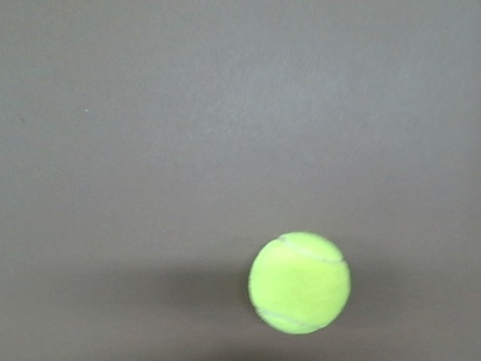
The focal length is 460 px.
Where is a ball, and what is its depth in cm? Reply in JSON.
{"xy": [300, 283], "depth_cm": 28.4}
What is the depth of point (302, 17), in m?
0.31
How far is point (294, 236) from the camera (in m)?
0.30
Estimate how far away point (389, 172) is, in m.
0.32
